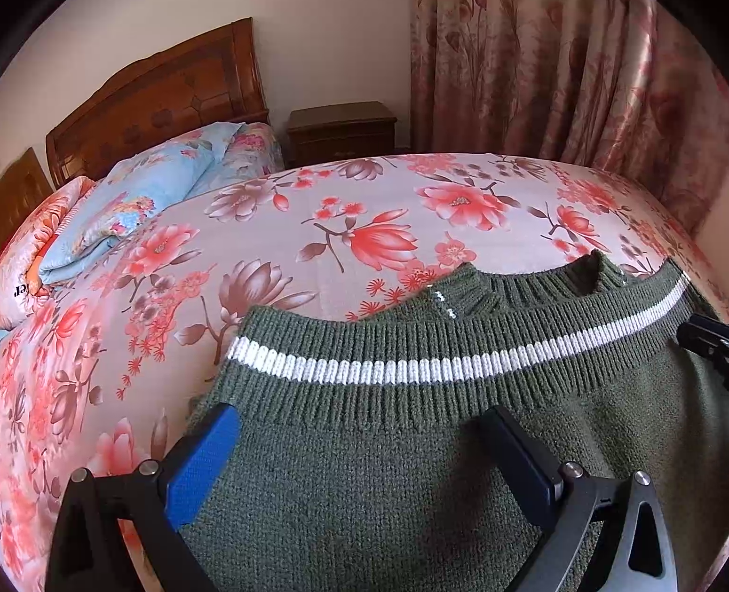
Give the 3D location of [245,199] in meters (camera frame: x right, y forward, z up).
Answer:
(-0.116, 0.259, 0.098)

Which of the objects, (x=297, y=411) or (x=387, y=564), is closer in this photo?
(x=387, y=564)

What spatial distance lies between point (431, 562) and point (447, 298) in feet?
0.41

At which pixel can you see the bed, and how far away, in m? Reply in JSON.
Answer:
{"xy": [316, 219], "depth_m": 0.224}

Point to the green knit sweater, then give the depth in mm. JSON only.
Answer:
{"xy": [410, 464], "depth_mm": 95}

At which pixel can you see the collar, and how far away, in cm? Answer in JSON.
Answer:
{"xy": [528, 285], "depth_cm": 15.9}

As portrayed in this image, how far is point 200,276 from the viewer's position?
19.2cm

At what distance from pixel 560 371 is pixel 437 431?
0.07 metres

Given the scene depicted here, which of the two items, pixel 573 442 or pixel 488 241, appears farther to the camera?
pixel 488 241

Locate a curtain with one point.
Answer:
[575,74]

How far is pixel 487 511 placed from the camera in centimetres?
7.7

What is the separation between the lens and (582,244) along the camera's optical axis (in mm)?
202

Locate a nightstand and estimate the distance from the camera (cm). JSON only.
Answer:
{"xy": [342, 130], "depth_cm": 106.6}

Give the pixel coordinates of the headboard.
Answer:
(166,97)

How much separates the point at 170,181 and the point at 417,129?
1061mm

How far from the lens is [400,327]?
0.13 m

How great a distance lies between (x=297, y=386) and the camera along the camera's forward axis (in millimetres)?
117

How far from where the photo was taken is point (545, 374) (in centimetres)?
11.1

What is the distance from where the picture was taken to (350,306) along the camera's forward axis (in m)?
0.17

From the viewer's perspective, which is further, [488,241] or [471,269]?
[488,241]

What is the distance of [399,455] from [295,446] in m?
0.04

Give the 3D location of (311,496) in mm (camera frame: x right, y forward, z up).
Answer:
(-20, 88, -74)

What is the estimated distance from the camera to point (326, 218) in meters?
0.23
